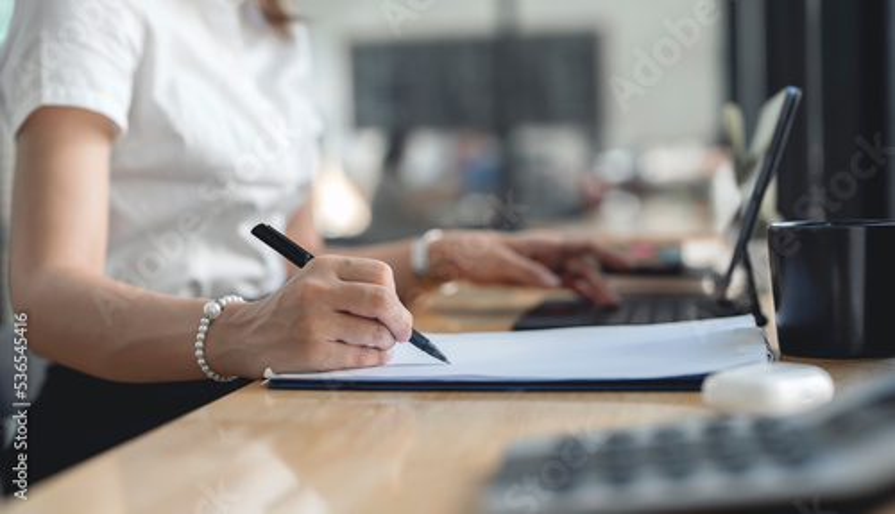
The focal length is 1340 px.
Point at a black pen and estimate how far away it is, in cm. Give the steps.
Location: (306, 257)
Edge pixels: (255, 226), (450, 362)
Size in the image = √((450 - 255)² + (362 - 226)²) = 238 px
True size ≈ 14.3 cm
Distance from the camera = focal length · true size / size in the image = 1340 · 14.3 / 238 = 80.5 cm
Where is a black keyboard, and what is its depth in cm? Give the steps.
Location: (627, 312)
Edge pixels: (514, 325), (747, 305)
Size in the image = √((747 - 514)² + (325 - 305)²) = 234 px
True size ≈ 17.1 cm
Distance from the camera = focal length · true size / size in the image = 1340 · 17.1 / 234 = 97.9 cm
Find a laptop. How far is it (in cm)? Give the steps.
Location: (722, 280)
Edge pixels: (514, 326), (801, 97)
Size in the image = √((801 - 514)² + (326 - 97)²) = 367 px
True size ≈ 26.3 cm
Distance from the camera = focal length · true size / size in the image = 1340 · 26.3 / 367 = 96.0 cm
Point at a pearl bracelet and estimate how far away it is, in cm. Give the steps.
Location: (203, 332)
Edge pixels: (208, 376), (217, 299)
Size in the image = √((217 - 208)² + (376 - 299)²) = 78 px
True size ≈ 4.6 cm
Distance from the camera = focal length · true size / size in the image = 1340 · 4.6 / 78 = 79.0 cm
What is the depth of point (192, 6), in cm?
107.9
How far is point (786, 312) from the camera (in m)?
0.776
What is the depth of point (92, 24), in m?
0.948
